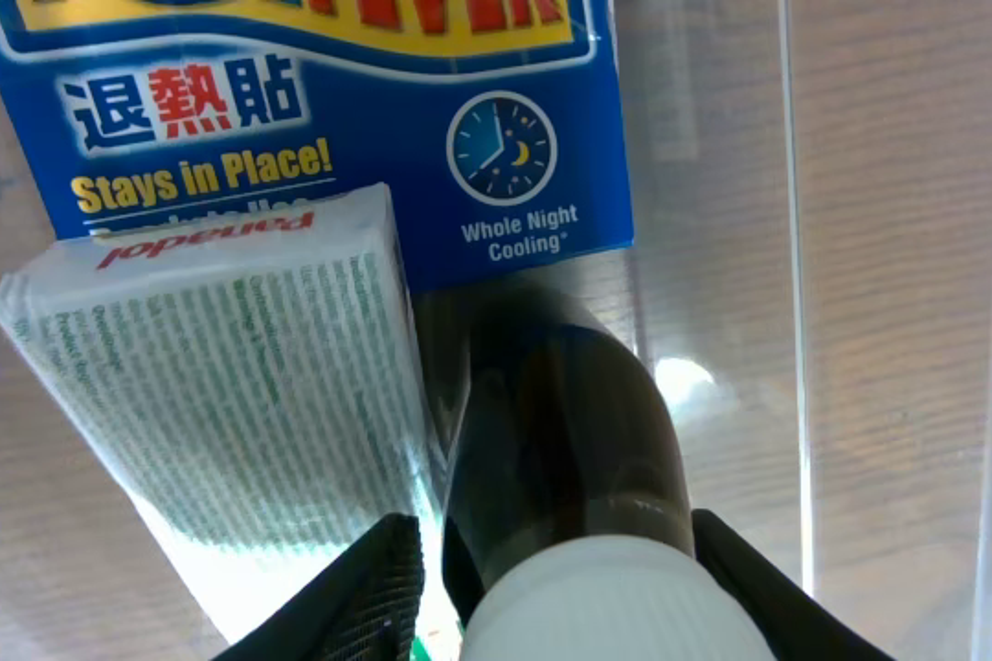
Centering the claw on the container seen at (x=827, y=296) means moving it 8.5 cm right and 0.6 cm up.
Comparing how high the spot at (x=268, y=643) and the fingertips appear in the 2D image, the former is lower.
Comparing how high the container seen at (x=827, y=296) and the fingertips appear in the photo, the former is higher.
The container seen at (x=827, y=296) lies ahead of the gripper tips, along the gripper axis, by 8.7 cm.
